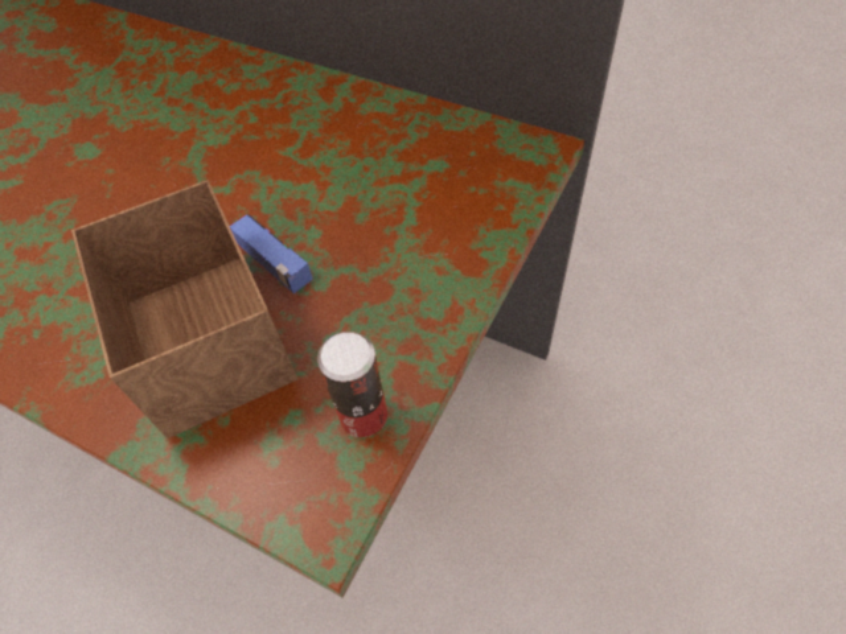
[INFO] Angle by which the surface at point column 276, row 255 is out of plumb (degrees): 89°
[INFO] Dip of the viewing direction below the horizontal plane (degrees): 56°
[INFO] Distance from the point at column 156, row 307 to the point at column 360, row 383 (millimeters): 352 millimetres
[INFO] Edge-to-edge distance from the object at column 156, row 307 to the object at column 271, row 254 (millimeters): 9 millimetres
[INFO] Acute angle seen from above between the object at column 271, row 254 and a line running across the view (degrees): 45°
